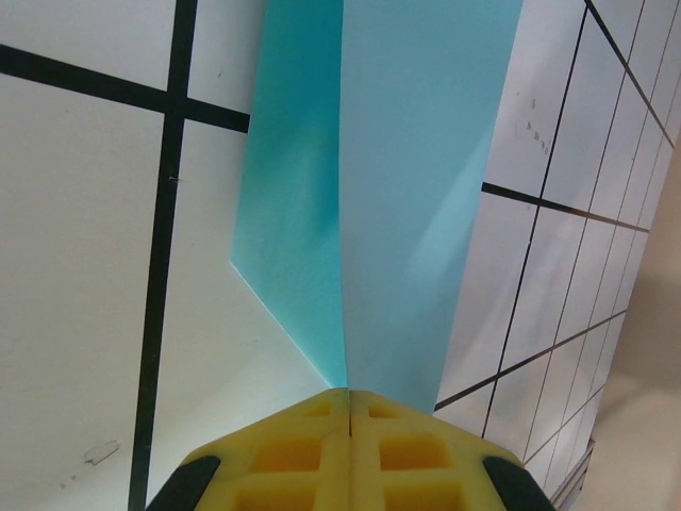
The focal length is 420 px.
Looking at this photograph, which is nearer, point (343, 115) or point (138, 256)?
point (138, 256)

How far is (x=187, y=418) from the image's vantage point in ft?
0.320

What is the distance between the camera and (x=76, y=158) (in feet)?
0.228

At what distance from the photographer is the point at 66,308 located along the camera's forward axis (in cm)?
7.4

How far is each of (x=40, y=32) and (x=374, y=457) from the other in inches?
3.21

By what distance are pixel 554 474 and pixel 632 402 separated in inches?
8.48

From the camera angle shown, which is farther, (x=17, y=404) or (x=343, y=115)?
(x=343, y=115)

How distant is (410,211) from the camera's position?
0.461 ft

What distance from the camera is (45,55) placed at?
0.063m

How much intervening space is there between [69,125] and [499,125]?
0.154 m

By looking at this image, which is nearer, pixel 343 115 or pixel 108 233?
pixel 108 233

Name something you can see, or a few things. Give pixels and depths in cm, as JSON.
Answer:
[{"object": "sheet", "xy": [415, 181], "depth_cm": 13.9}]

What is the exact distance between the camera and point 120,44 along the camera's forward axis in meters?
0.070

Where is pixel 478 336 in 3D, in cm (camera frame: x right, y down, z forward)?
(6.9, 3.9, 20.7)

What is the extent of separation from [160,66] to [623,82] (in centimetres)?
31.5

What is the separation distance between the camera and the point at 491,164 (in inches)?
6.82

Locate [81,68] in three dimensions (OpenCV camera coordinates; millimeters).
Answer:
(-41, -30, 67)

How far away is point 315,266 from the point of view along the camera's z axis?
0.372ft
